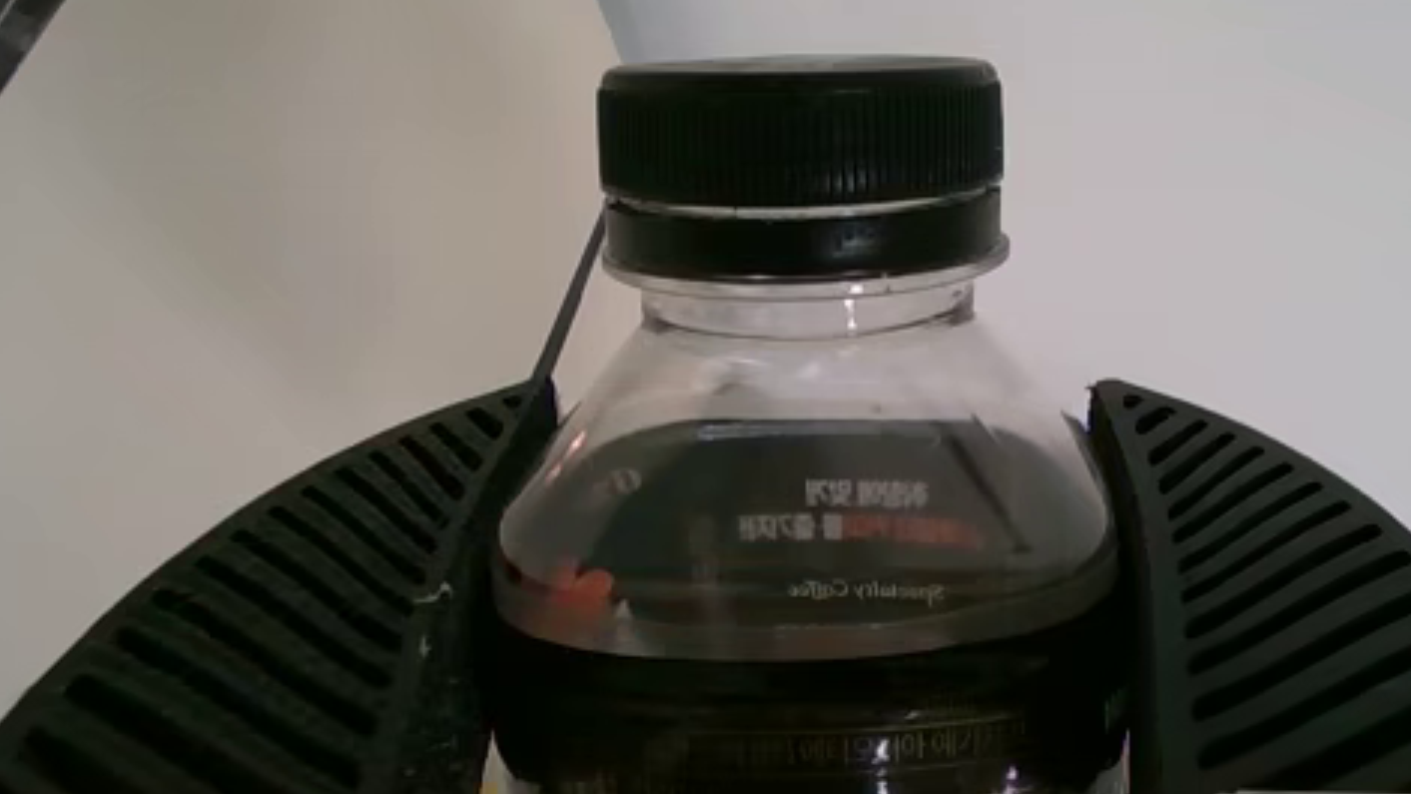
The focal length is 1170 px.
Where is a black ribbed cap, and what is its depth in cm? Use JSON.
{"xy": [852, 130], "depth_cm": 9.6}
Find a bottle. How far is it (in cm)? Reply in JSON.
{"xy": [804, 654], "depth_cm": 8.8}
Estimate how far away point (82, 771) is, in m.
0.077
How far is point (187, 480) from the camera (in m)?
0.416
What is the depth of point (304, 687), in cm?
8.5
